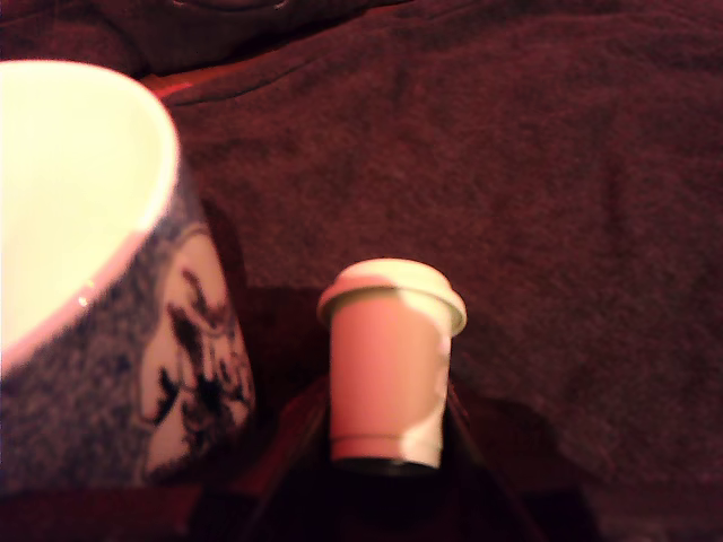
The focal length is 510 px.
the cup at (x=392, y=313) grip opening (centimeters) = 2.6
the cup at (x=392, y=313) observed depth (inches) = 4.2
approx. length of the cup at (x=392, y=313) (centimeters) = 4.5
